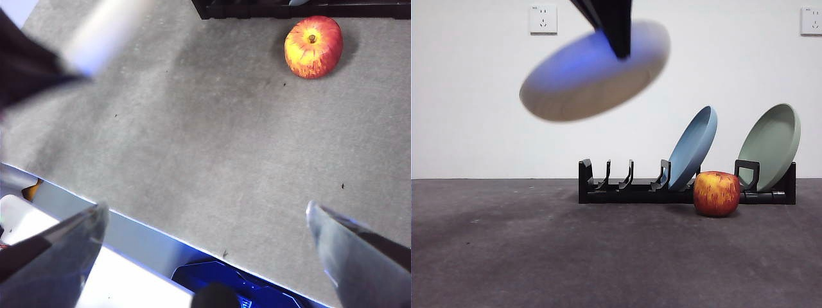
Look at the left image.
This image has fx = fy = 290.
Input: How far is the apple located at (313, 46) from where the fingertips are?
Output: The fingertips are 290mm from the apple located at (313, 46).
